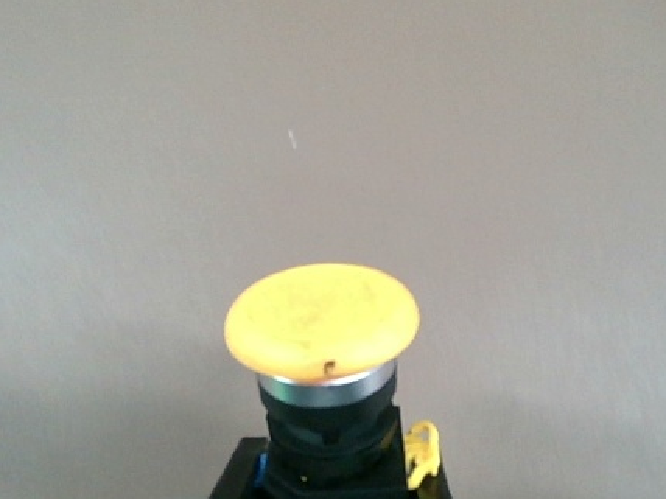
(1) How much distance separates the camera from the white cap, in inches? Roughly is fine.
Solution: not visible
(2) Q: distance between the point at column 325, row 246 and the point at column 69, row 406, in inches? Roughly is fine.
Solution: 5 inches
(3) Locate the round orange cap and estimate the distance from the camera (inches).
Solution: column 324, row 328, 5 inches
